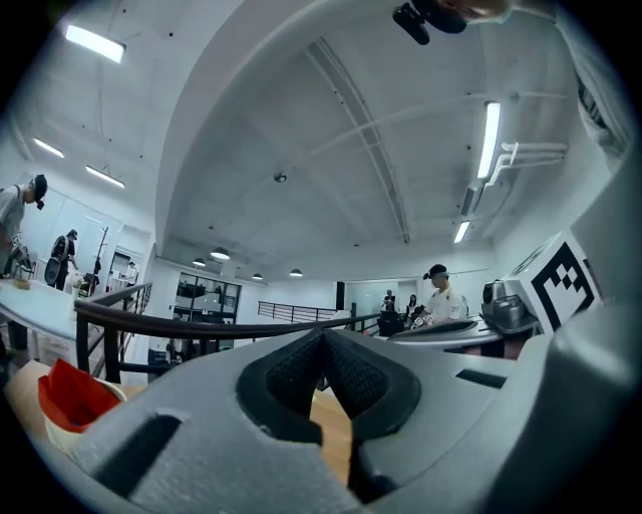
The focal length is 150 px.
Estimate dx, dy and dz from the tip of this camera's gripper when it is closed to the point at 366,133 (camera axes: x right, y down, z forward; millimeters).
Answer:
(655, -1823, 1719)

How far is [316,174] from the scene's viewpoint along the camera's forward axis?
2754 millimetres

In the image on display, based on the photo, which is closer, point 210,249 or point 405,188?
point 405,188

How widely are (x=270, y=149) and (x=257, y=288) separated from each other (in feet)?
20.013

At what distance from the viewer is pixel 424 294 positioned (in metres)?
4.645

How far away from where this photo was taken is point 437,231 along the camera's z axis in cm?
426.4

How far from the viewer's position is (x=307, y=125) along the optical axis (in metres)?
1.860

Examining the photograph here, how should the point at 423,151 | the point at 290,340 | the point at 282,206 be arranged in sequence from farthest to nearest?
the point at 282,206, the point at 423,151, the point at 290,340

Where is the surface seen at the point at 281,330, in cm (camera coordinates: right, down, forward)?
(-29.1, 56.3, 101.0)

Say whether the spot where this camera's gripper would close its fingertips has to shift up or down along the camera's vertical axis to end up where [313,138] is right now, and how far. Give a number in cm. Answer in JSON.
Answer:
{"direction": "up", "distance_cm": 187.5}

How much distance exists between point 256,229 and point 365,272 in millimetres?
4054

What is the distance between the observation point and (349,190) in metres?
3.123

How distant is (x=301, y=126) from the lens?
187.6cm

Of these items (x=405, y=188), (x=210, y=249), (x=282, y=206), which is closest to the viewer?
(x=405, y=188)

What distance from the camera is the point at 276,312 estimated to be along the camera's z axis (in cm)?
650.2

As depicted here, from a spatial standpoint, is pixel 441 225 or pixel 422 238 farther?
pixel 422 238

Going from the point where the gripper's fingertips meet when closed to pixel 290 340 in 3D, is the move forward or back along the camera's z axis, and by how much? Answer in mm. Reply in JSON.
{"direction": "back", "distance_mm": 23}

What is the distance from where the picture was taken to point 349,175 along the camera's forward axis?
274.4 centimetres

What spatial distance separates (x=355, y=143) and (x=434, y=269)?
218.6 cm

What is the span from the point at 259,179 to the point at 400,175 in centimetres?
279.5

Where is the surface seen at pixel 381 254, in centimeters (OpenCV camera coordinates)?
(220.7, 3.8, 532.3)

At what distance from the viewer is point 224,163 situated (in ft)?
7.816

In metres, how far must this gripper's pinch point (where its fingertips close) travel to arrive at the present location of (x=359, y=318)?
2.525

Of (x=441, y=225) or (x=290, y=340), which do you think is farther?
(x=441, y=225)

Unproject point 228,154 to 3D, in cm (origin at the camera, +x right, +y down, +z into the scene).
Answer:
(-170.2, -181.8, 221.6)

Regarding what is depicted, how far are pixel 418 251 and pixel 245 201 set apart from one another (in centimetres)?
561.7

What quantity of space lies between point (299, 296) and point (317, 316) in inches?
46.18
